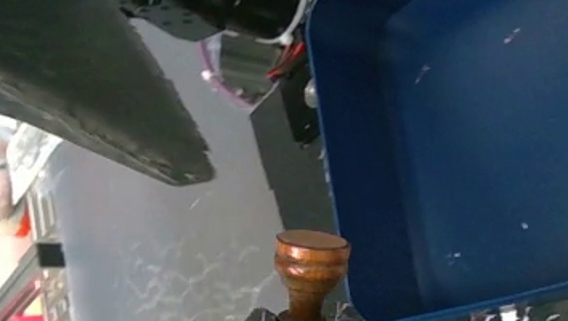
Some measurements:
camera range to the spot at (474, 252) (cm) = 35.3
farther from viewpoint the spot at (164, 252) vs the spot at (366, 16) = spot at (164, 252)
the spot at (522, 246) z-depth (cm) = 33.2
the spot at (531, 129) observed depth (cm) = 33.6
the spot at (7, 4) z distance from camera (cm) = 17.3
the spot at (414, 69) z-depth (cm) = 40.1
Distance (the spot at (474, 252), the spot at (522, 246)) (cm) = 2.9
